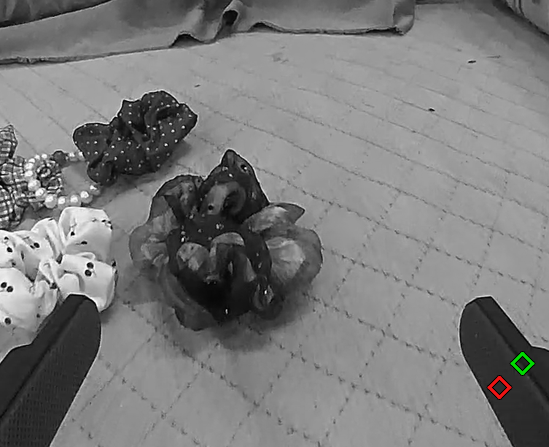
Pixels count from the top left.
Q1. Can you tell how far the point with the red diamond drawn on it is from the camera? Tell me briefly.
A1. Estimated at 8.9 centimetres.

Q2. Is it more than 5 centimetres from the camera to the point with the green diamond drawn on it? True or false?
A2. True.

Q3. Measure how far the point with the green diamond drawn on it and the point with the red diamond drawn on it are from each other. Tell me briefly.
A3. Around 1.2 centimetres.

